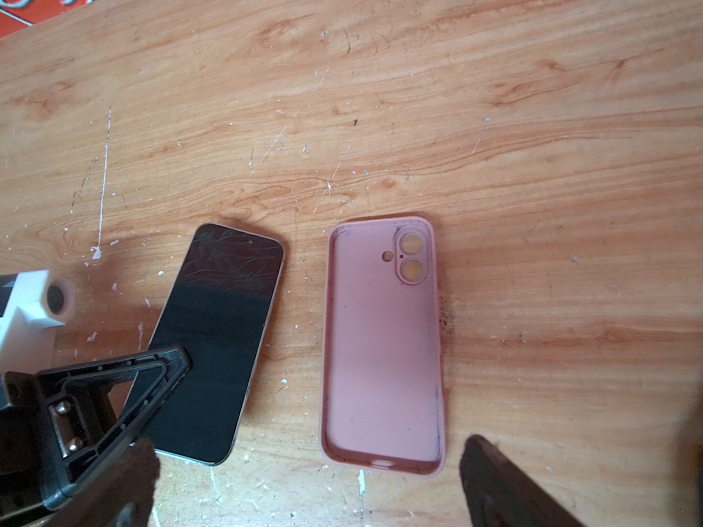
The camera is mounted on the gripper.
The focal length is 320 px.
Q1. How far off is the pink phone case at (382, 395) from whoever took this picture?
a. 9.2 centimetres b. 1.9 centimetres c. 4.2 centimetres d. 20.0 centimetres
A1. d.

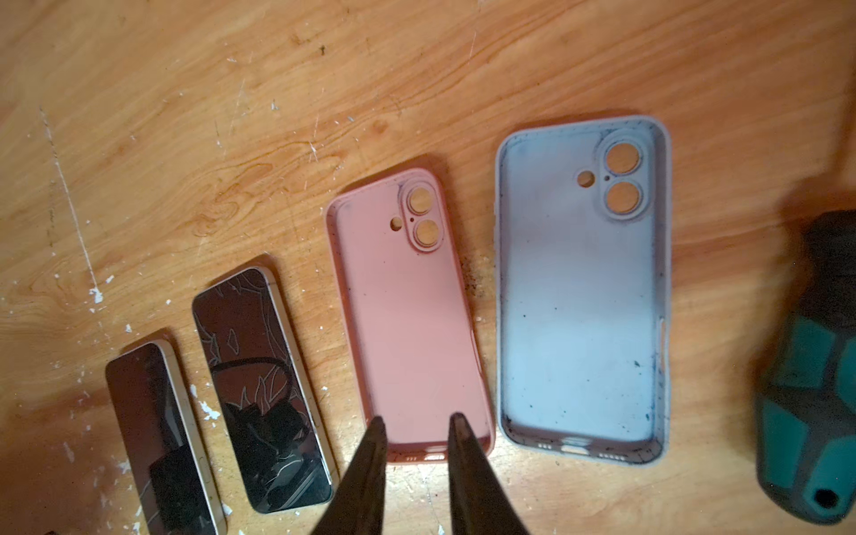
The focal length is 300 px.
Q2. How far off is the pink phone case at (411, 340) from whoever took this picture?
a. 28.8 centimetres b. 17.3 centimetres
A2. b.

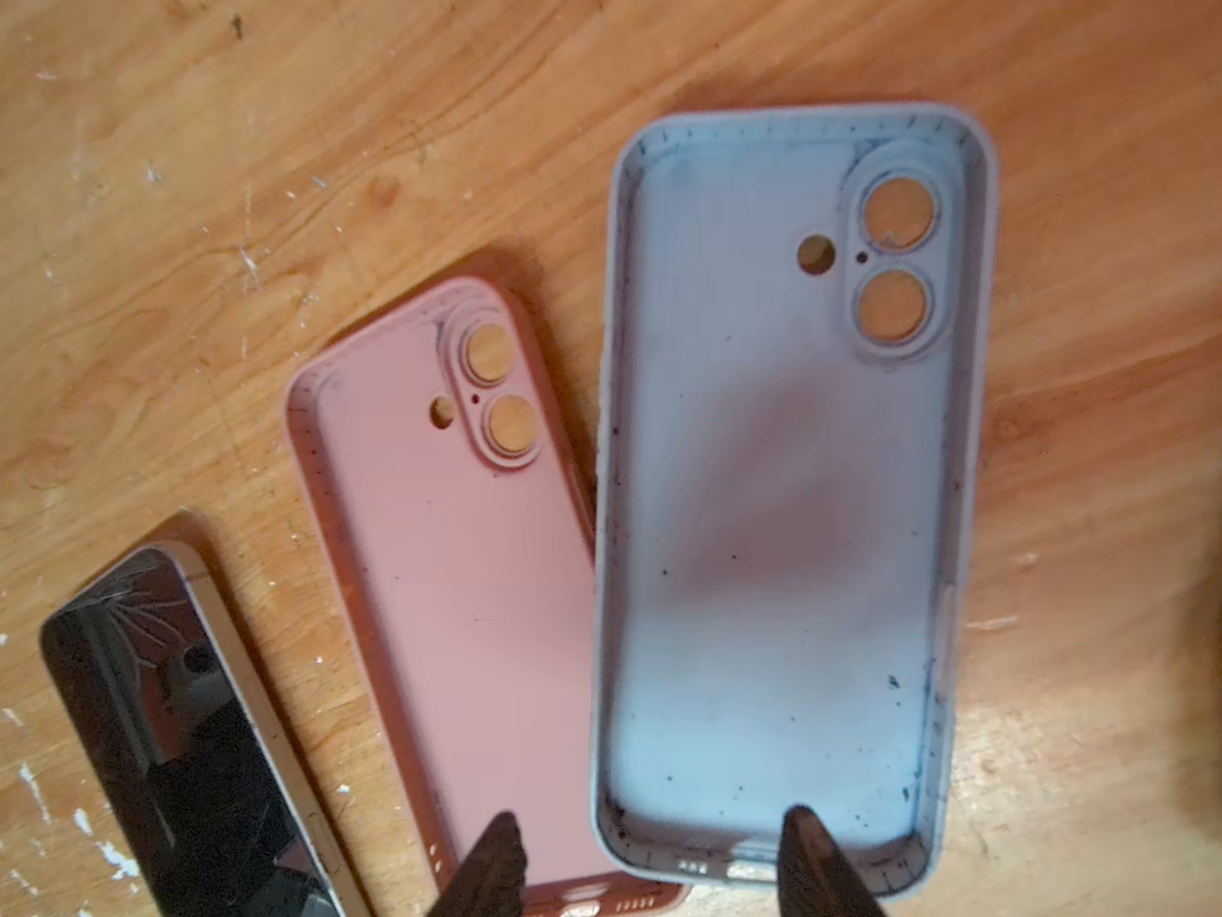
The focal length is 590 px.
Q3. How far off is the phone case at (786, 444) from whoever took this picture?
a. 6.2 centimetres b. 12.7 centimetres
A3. b.

